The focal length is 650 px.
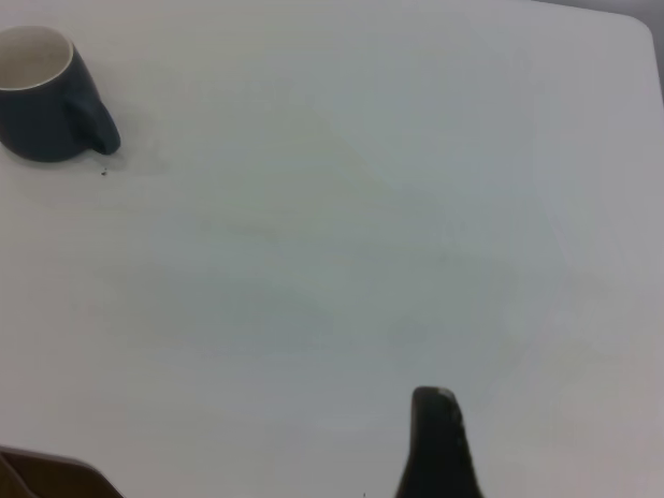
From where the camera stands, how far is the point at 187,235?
1.805 ft

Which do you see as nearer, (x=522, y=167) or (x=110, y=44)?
(x=522, y=167)

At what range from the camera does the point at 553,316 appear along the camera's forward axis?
1.739 ft

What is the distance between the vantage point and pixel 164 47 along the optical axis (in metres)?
0.666

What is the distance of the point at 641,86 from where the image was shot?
676 millimetres

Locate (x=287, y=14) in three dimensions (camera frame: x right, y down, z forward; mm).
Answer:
(-48, -251, 703)

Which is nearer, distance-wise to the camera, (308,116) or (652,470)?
(652,470)

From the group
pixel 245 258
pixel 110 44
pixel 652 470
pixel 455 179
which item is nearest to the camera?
pixel 652 470

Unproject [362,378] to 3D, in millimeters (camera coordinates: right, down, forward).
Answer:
(23, 98, 492)

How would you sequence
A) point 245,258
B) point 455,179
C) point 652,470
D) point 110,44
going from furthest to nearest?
point 110,44 > point 455,179 > point 245,258 > point 652,470

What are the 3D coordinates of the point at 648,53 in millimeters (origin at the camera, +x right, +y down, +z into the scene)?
(335, -208, 704)

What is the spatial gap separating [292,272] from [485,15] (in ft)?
1.262

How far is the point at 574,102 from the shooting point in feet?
2.159

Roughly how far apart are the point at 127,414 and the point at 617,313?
0.388 m

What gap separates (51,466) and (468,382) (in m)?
0.302

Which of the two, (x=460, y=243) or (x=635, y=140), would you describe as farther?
(x=635, y=140)

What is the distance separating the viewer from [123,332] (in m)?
0.501

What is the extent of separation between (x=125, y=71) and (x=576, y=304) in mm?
470

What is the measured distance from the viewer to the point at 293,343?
1.653 ft

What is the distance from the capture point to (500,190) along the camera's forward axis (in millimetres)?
594

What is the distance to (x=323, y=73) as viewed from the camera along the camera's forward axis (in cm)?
66.0

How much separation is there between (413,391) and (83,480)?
9.39 inches

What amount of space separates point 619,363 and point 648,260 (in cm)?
10.6
